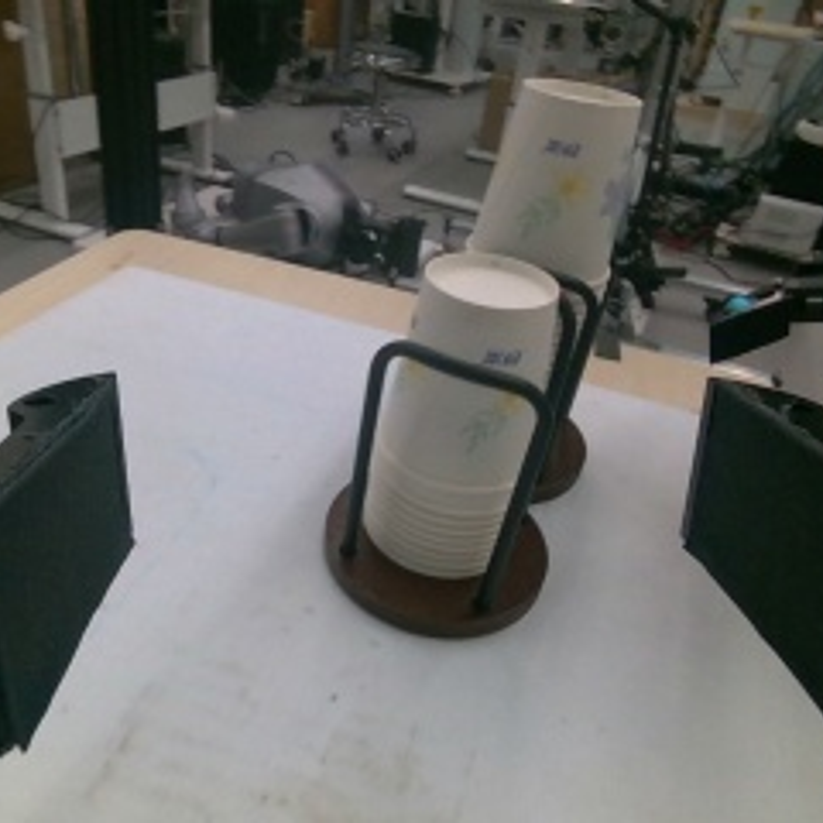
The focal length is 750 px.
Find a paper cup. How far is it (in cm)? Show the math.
Location: (560, 193)
Edge pixels: (503, 156), (628, 195)
Size in pixels = √((628 − 503)² + (195 − 156)²) = 131 px
Actual size ≈ 5.9 cm
Depth = focal length × actual size ÷ size in pixels = 750 × 5.9 ÷ 131 = 33.8 cm
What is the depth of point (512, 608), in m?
0.33
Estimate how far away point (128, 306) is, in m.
0.55
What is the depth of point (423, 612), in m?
0.32
